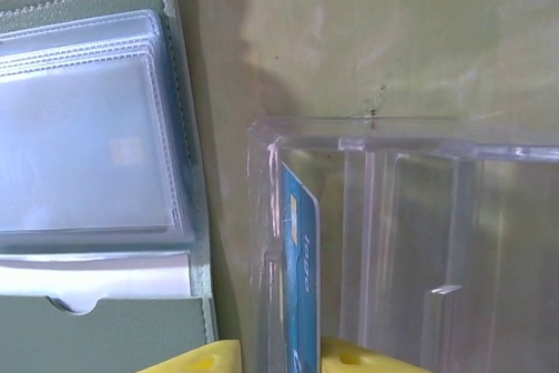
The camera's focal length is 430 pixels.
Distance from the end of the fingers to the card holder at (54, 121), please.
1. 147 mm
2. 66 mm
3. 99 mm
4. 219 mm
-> 3. 99 mm
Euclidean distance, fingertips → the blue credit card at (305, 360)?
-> 10 mm
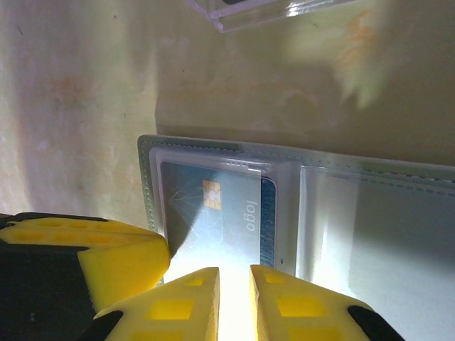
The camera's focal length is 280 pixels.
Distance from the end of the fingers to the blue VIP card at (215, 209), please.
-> 26 mm
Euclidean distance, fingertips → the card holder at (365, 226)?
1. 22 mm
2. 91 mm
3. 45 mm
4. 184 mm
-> 3. 45 mm
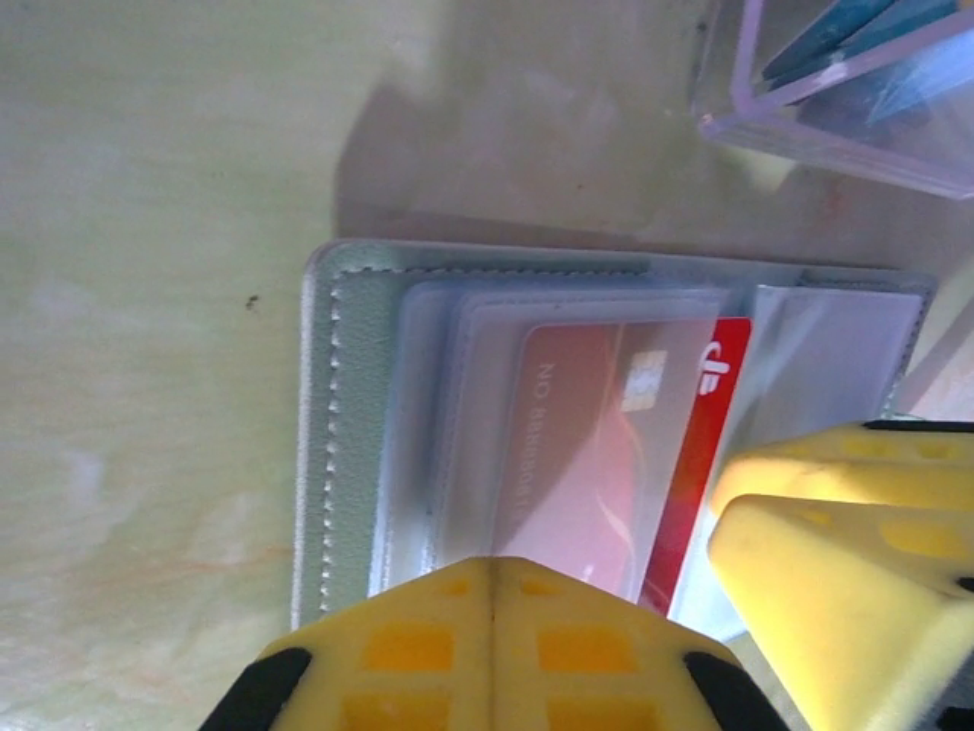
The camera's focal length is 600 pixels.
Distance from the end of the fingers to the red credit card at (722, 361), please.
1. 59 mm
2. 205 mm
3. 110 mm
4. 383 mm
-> 1. 59 mm
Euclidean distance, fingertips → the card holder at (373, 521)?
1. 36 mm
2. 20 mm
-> 2. 20 mm
